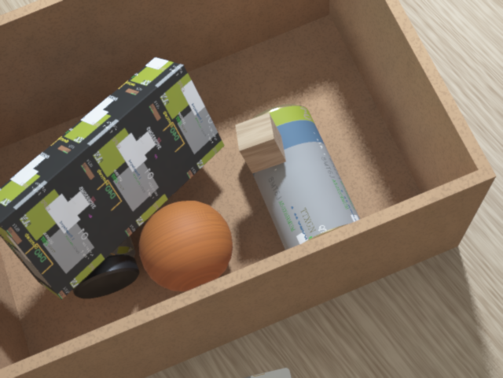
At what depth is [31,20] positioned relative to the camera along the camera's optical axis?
587 mm

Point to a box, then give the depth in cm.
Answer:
(107, 176), 59.1 cm

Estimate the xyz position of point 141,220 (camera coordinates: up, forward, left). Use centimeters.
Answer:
(-2.5, 62.5, 8.8)

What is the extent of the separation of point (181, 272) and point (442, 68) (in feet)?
1.02

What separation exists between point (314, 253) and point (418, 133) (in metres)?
0.16

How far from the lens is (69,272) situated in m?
0.59

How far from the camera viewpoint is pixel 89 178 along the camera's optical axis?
581mm

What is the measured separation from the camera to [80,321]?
66.9 centimetres

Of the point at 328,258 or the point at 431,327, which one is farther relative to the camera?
the point at 431,327

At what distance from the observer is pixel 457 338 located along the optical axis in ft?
2.08

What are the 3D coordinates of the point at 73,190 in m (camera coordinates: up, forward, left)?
(-0.001, 0.575, 0.131)

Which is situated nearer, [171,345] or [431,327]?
[171,345]

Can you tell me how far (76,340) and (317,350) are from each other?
0.741ft

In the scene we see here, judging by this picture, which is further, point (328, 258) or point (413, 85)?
point (413, 85)

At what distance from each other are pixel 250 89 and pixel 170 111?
13.2 centimetres

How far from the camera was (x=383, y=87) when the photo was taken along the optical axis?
25.83 inches

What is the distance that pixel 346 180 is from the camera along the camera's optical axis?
68.6 cm

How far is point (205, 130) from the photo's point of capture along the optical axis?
0.64 meters
